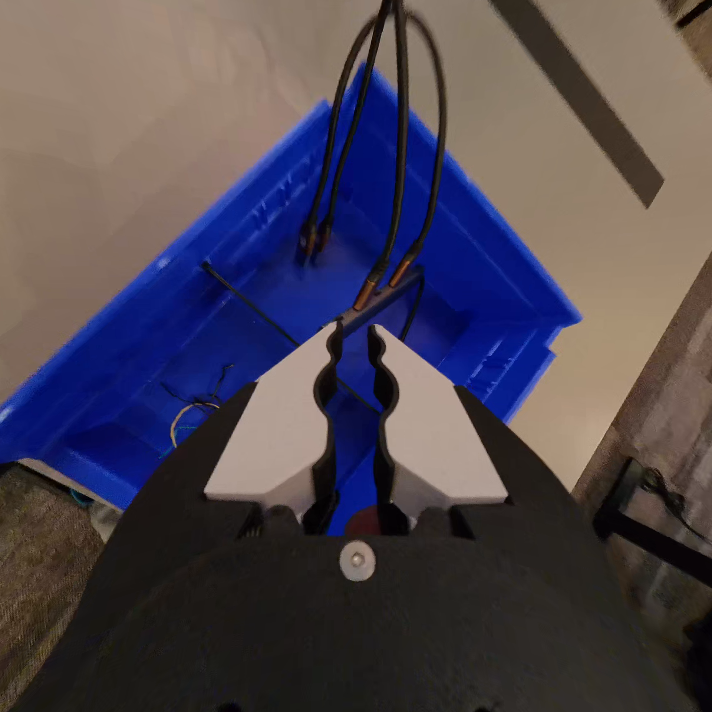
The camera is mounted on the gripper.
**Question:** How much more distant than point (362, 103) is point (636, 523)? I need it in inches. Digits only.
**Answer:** 39.0

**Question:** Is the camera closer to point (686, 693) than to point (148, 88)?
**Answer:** no

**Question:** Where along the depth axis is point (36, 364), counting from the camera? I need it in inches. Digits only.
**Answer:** 8.5

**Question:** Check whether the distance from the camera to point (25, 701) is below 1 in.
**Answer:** no

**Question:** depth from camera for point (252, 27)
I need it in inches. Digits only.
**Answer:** 9.6

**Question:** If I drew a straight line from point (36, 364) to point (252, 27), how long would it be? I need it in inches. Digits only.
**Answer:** 12.2

